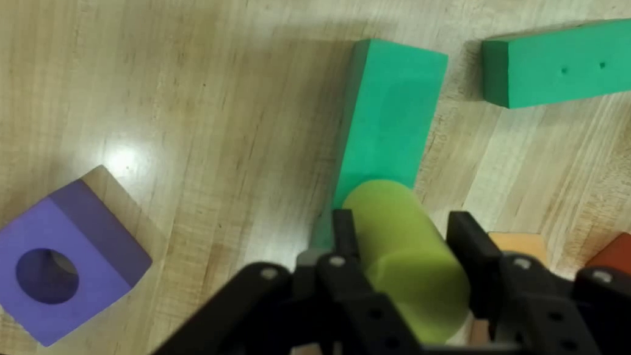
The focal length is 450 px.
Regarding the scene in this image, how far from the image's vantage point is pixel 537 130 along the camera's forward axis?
28.7cm

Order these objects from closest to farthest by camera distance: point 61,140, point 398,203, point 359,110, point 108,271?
point 398,203
point 359,110
point 108,271
point 61,140

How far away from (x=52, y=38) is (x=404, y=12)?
8.43 inches

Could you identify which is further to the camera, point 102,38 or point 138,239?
point 138,239

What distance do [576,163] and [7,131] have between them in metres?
0.372

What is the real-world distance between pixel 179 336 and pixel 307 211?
0.213m

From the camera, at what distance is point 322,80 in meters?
0.281

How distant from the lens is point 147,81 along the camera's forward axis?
284 millimetres

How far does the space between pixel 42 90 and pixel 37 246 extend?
0.098 meters

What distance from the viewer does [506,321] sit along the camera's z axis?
111 millimetres

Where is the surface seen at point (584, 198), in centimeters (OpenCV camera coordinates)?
(18.1, 1.4, 29.8)

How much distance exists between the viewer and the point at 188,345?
9.0 cm

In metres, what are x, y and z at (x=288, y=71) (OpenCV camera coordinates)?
(-0.016, -0.066, 0.280)

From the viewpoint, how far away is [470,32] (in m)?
0.272

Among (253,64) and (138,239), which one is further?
(138,239)

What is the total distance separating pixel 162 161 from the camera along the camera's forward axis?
29.7 cm

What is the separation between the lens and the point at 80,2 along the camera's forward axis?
0.273m

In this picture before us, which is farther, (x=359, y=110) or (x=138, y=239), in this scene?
(x=138, y=239)

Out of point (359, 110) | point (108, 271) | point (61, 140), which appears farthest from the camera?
point (61, 140)

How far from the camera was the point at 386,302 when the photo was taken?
0.098m

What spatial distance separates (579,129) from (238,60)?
0.723 feet

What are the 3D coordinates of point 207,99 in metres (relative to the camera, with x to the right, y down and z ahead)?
(-0.068, -0.049, 0.286)

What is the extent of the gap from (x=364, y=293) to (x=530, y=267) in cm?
5.1
